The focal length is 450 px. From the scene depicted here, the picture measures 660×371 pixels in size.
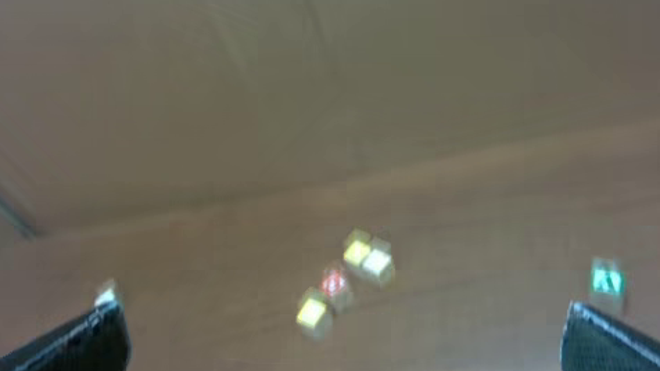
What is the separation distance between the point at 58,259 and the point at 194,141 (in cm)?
40.3

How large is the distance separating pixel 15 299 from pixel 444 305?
2.651 ft

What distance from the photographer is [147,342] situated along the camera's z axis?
659 millimetres

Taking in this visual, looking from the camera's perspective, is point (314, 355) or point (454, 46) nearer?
point (314, 355)

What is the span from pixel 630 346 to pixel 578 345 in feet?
0.055

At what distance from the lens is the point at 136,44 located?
0.703 m

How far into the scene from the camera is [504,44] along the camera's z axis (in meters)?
0.610

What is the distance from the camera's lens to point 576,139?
2.132 ft

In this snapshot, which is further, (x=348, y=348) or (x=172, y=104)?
(x=172, y=104)

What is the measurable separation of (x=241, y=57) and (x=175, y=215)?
0.373 metres

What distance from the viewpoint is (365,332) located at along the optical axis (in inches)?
21.20

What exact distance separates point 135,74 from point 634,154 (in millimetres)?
758

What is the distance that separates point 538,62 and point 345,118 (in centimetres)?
29.7

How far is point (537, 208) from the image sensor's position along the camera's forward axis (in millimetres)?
582

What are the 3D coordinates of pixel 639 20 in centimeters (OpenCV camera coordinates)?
(40.4, -21.6, 56.0)

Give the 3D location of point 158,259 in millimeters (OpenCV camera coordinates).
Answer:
(-300, 129, 804)

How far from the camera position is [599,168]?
1.945 feet

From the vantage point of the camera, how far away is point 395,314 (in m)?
0.543

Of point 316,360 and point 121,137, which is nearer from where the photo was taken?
point 316,360

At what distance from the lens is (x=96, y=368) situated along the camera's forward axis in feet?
0.282

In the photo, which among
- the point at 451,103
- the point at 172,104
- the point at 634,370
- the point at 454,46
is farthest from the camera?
the point at 172,104

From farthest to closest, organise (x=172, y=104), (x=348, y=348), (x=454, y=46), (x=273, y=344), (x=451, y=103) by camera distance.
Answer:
(x=172, y=104) → (x=451, y=103) → (x=454, y=46) → (x=273, y=344) → (x=348, y=348)

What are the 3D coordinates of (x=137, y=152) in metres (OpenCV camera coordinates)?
(-0.358, -0.062, 0.847)
